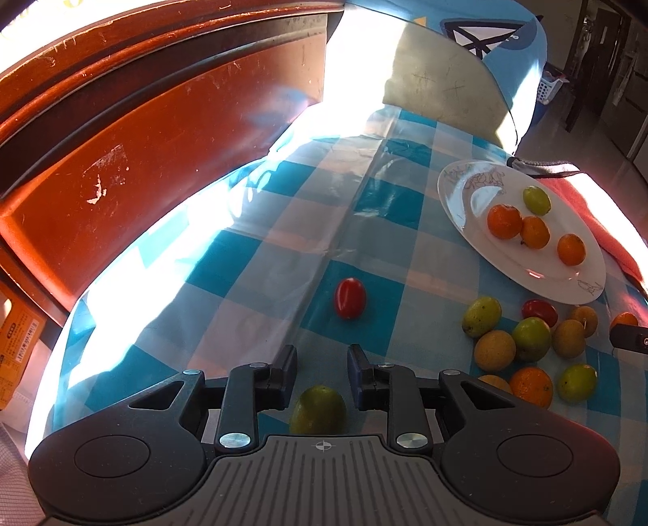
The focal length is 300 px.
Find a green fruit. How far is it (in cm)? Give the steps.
Position in the image: (318, 409)
Opposite edges: (293, 409), (346, 409)
Size in pixels = 346 - 293 = 53 px
Physical size ~ 2.5 cm
Depth = focal length * physical size / size in pixels = 300 * 2.5 / 53 = 14.2 cm
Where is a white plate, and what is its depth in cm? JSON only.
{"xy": [458, 202], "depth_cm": 25.2}
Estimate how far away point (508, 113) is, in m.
0.32
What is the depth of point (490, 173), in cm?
29.3
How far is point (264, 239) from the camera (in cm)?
22.5
